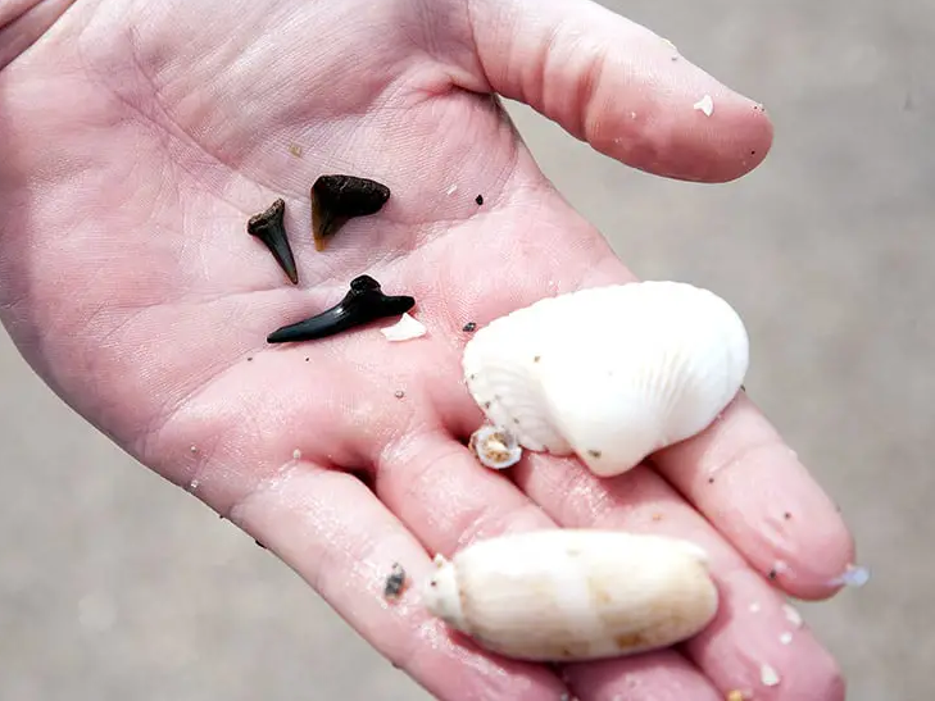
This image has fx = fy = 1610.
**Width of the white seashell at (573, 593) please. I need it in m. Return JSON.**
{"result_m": 0.020}

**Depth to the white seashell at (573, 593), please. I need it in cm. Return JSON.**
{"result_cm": 25.8}

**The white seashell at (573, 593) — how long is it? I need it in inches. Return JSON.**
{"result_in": 1.9}

